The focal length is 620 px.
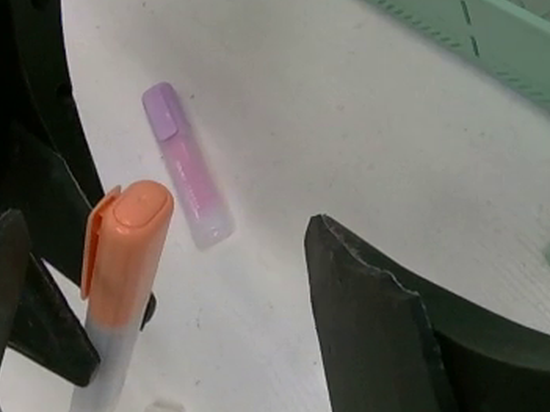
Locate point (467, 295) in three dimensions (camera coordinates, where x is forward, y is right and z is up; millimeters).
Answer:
(318, 93, -43)

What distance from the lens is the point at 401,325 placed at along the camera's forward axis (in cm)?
9.1

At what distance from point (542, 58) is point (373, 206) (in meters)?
0.114

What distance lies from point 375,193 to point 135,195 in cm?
20.6

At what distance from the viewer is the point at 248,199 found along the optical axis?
0.375 meters

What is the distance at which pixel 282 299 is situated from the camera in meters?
0.354

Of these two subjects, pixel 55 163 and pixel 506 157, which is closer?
pixel 55 163

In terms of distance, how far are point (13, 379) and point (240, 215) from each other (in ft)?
0.659

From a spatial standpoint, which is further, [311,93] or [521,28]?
[311,93]

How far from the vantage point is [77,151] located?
0.626ft

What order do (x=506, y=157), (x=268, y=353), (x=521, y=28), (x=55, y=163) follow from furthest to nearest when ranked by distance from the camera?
(x=268, y=353)
(x=506, y=157)
(x=521, y=28)
(x=55, y=163)

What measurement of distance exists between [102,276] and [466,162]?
8.85 inches

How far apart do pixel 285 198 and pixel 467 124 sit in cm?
10.7

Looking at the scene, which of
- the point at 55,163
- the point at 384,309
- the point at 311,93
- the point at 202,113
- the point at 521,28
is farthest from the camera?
the point at 202,113

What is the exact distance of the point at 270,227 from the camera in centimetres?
36.6

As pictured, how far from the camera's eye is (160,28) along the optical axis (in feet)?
1.419

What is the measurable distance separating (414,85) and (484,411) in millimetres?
302

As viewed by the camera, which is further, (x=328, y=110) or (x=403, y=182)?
(x=328, y=110)

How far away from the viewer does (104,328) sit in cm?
17.8

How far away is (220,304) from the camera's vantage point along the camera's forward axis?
36.8cm

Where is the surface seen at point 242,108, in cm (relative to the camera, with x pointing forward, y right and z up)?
(39.1, -2.1, 6.2)

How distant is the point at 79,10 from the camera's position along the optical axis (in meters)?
0.471

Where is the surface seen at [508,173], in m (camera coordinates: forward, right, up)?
(0.324, 0.115, 0.017)
